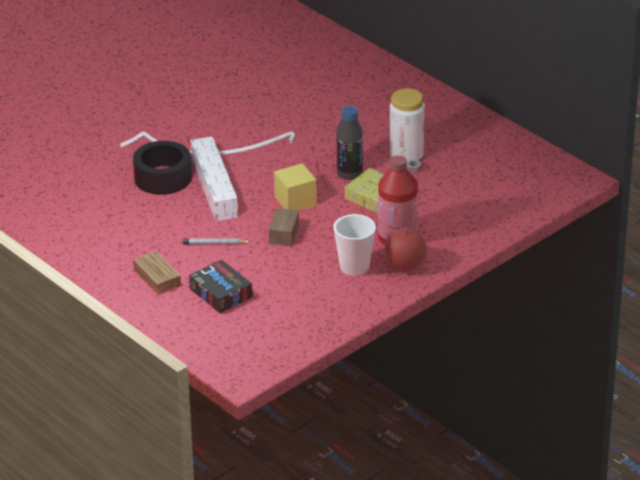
Find the distance between the cup at <354, 243> and the camera.
1. 12.9 m
2. 4.1 m
3. 7.3 m
Answer: 2
Looking at this photo, what's the depth of the block at <295, 187>?
1. 6.2 m
2. 4.3 m
3. 9.0 m
Answer: 2
How distant is the block at <295, 187> from the cup at <354, 243>?
1. 0.4 m
2. 0.6 m
3. 0.2 m
Answer: 3
